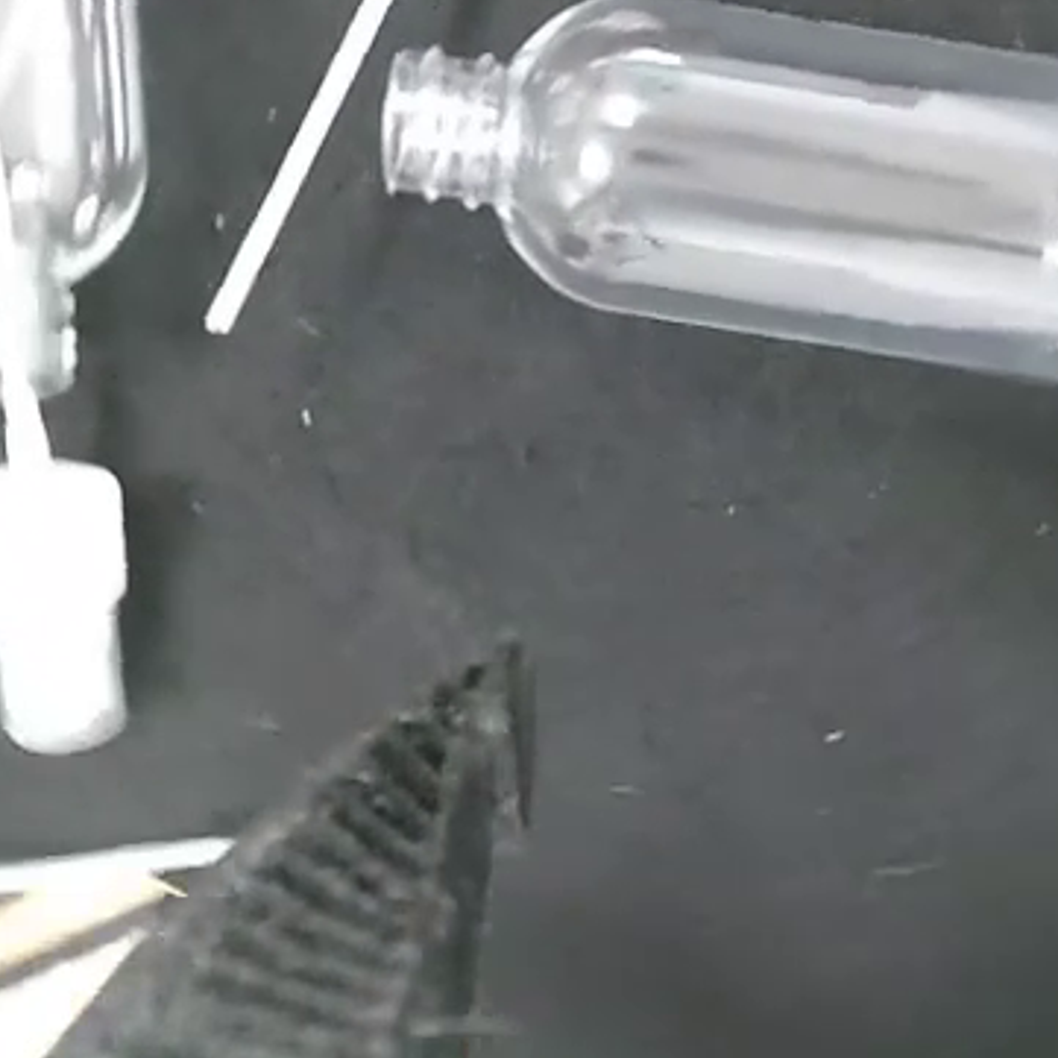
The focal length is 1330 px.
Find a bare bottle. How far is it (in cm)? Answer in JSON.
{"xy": [827, 183], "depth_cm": 18.2}
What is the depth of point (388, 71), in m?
0.195
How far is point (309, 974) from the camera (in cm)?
9.0
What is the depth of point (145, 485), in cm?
21.1
